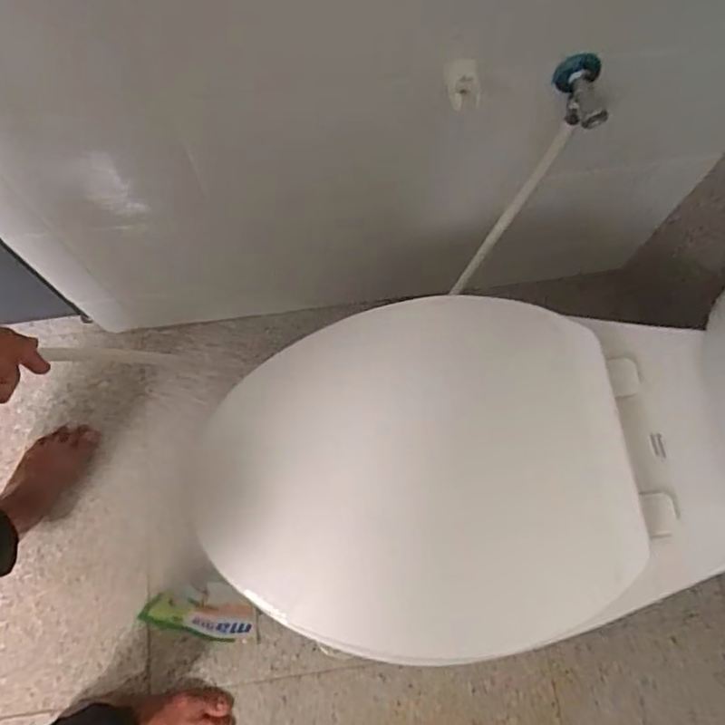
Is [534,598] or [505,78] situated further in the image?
[505,78]

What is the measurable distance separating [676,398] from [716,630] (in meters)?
0.48

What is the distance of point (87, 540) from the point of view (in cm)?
98.0

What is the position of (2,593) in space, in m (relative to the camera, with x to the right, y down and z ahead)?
(-0.569, 0.364, 0.953)

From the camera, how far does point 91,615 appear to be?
37.29 inches

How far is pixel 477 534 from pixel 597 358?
0.21 metres

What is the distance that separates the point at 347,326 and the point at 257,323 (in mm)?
492

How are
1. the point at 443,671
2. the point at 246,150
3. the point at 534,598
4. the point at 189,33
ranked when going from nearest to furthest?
the point at 189,33, the point at 534,598, the point at 246,150, the point at 443,671

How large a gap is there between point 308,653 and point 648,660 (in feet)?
1.72

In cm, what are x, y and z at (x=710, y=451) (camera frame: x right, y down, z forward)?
(36.3, 9.3, 63.0)

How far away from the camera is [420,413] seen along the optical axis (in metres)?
0.63

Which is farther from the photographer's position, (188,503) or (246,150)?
(188,503)

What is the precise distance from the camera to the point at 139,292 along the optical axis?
966 millimetres

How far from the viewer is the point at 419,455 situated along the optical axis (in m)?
0.62

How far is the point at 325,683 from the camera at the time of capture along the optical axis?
3.030ft

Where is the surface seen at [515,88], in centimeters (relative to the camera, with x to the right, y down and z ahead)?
(16.9, -30.3, 66.6)

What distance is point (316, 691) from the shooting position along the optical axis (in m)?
0.92

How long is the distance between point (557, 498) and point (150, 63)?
21.67 inches

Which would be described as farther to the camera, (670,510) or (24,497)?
(24,497)

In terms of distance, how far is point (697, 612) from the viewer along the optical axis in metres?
0.91

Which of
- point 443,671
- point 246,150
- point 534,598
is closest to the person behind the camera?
point 534,598

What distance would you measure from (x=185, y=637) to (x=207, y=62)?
813 millimetres

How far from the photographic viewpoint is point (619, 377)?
659 millimetres
